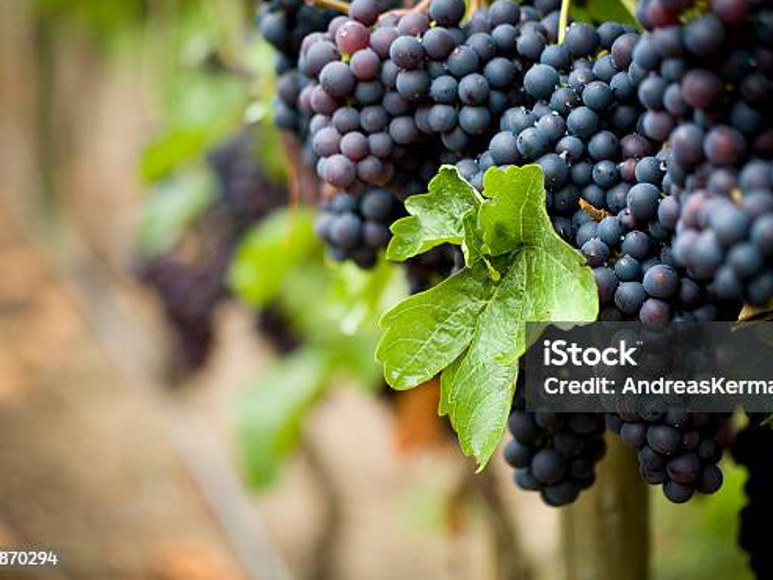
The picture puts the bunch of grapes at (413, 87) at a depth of 22.2 in.
